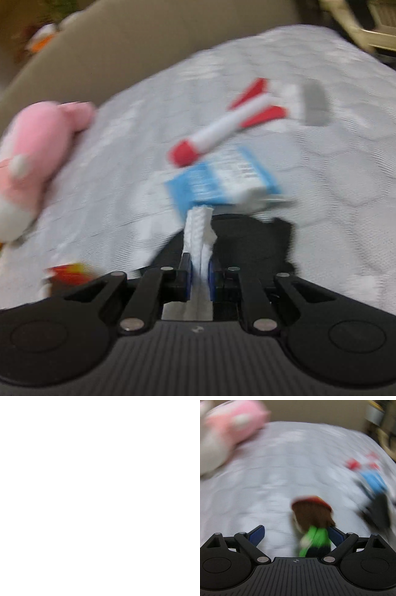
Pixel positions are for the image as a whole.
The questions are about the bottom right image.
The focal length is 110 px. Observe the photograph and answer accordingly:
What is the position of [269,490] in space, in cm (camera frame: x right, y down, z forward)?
(-6.6, -1.7, 25.1)

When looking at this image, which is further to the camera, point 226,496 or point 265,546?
point 226,496

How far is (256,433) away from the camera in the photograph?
44.3cm

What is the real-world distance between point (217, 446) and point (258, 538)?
265 mm

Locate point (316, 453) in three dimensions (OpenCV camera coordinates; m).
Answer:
(0.063, -0.153, 0.361)

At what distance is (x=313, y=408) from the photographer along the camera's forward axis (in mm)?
535

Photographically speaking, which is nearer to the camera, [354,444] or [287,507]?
[287,507]

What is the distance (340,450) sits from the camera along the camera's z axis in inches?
15.62

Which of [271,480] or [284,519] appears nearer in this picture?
[284,519]

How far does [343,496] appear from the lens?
0.850 ft

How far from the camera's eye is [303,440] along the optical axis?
0.412 m

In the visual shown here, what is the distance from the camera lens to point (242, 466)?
296 mm

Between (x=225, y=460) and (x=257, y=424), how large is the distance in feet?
0.692

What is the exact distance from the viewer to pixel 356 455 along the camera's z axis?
38.9cm

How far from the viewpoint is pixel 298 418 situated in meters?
0.584

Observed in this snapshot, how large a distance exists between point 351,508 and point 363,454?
31.6 cm

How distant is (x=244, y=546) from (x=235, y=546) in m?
0.015

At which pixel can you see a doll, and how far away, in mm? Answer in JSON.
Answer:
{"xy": [314, 523], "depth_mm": 135}
